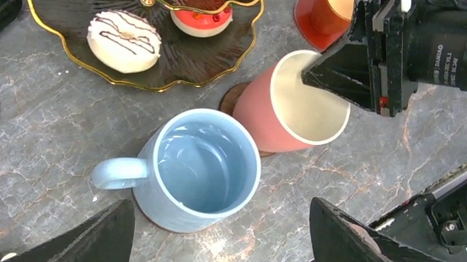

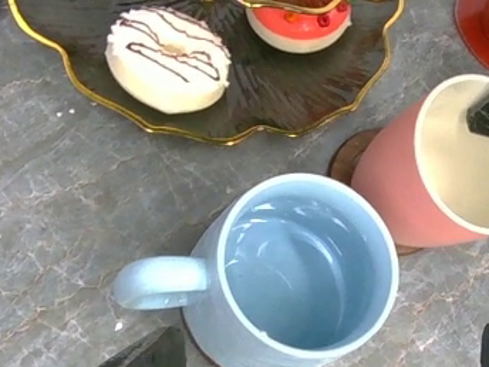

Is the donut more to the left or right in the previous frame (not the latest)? left
